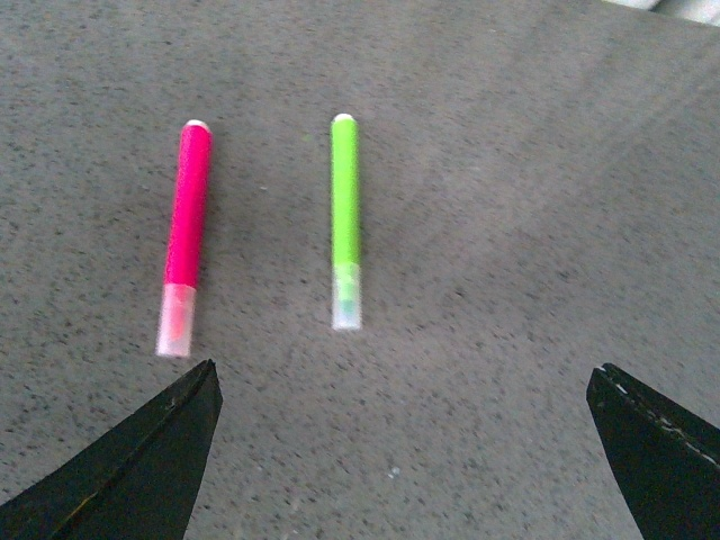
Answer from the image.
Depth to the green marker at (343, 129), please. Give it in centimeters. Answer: 26.9cm, roughly.
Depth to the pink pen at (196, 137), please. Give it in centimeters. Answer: 24.7cm, roughly.
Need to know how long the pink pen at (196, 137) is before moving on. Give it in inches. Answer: I'd say 5.1in.
